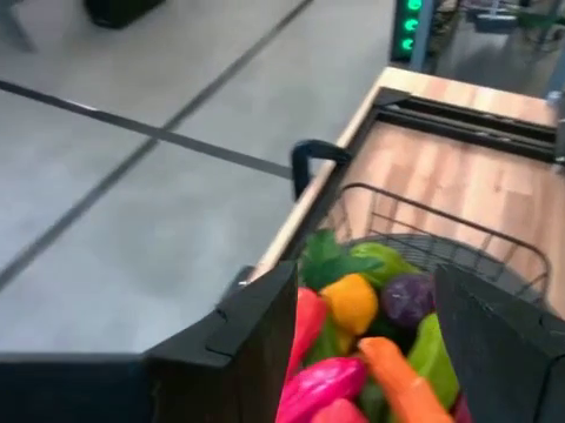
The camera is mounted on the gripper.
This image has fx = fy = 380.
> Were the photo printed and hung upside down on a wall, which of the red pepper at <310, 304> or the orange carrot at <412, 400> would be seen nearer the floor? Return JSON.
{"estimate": "the red pepper"}
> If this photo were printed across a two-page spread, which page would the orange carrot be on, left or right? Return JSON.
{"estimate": "right"}
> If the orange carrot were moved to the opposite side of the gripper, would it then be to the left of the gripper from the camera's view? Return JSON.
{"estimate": "yes"}
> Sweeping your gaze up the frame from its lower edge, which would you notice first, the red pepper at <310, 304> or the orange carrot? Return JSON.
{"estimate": "the orange carrot"}
